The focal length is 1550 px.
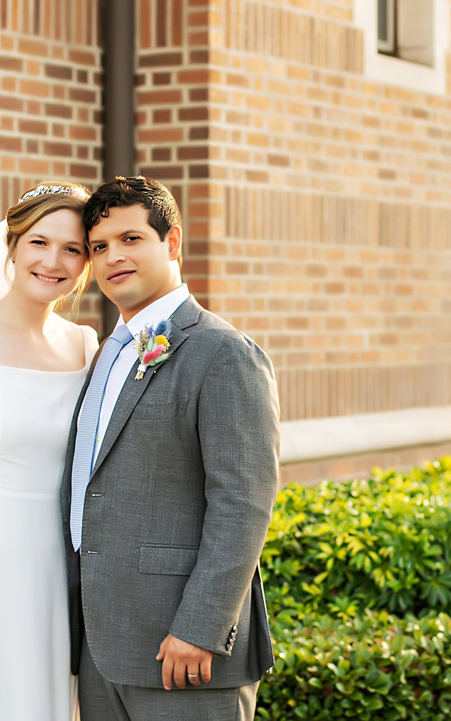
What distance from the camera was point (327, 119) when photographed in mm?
8442

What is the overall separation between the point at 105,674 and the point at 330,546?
2.88 metres

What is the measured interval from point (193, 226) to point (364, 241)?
1.68 metres

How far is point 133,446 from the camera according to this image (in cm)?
367

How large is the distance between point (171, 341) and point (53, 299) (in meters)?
0.33

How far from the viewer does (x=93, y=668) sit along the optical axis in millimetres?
3777

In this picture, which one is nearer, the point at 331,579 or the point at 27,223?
the point at 27,223

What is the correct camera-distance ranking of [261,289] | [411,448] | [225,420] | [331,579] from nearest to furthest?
1. [225,420]
2. [331,579]
3. [261,289]
4. [411,448]

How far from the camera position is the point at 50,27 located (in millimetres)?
7316

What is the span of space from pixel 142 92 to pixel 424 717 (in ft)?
11.5

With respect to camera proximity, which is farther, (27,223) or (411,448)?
(411,448)

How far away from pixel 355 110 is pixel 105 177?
5.74 feet

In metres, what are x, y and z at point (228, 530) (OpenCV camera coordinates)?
(0.01, 0.39, 3.58)

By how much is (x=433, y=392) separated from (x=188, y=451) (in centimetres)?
612

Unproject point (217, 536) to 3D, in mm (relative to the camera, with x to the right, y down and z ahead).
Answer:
(-19, 408, 3580)

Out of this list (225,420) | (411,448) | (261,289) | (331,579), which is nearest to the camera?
(225,420)

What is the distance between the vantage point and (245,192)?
772 cm

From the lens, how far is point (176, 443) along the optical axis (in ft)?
12.1

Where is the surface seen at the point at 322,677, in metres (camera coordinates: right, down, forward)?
(0.34, 1.10, 5.32)

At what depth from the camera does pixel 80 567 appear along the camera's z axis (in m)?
3.77

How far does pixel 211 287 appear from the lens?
7443mm

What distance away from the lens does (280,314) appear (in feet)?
26.4

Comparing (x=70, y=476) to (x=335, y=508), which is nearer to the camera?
(x=70, y=476)
